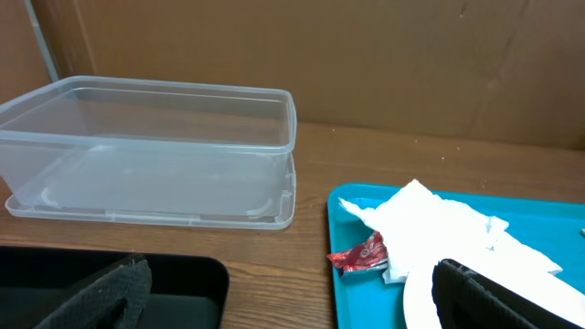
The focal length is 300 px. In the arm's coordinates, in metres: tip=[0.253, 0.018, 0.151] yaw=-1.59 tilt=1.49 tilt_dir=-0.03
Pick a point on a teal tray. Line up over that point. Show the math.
Teal tray: pixel (547, 223)
Going straight down, the gripper lands: below the image
Gap right in the image: about 0.349 m
Gap up in the image: about 0.230 m
Image right, in the arm's axes = (cos(yaw), sin(yaw)) = (cos(-1.59), sin(-1.59)) = (-0.019, -1.000)
Image up, in the arm's axes = (-sin(yaw), cos(yaw)) = (1.000, -0.019)
Move = gap right * image right + gap up * image up = 0.349 * (-0.019, -1.000) + 0.230 * (1.000, -0.019) = (0.223, -0.353) m
New position = tip + move = (0.253, 0.018) + (0.223, -0.353) = (0.476, -0.335) m
Length of the move = sqrt(0.223^2 + (-0.353)^2) = 0.418 m
Lined up already (within 0.02 m)? 0.418 >= 0.02, so no
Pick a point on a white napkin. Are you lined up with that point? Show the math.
White napkin: pixel (427, 225)
Going straight down, the gripper lands: below the image
Gap right in the image: about 0.165 m
Gap up in the image: about 0.190 m
Image right, in the arm's axes = (cos(yaw), sin(yaw)) = (cos(-1.59), sin(-1.59)) = (-0.019, -1.000)
Image up, in the arm's axes = (-sin(yaw), cos(yaw)) = (1.000, -0.019)
Move = gap right * image right + gap up * image up = 0.165 * (-0.019, -1.000) + 0.190 * (1.000, -0.019) = (0.187, -0.169) m
New position = tip + move = (0.253, 0.018) + (0.187, -0.169) = (0.440, -0.151) m
Length of the move = sqrt(0.187^2 + (-0.169)^2) = 0.252 m
Lined up (within 0.02 m)? 0.252 >= 0.02, so no
